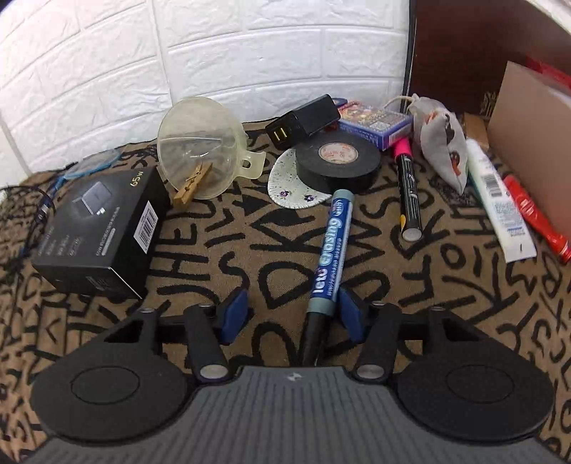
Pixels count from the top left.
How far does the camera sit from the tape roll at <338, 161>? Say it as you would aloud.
twenty-one centimetres

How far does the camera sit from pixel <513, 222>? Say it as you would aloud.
seventeen centimetres

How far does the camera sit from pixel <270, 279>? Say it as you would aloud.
sixteen centimetres

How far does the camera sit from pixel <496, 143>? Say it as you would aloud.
twenty-five centimetres

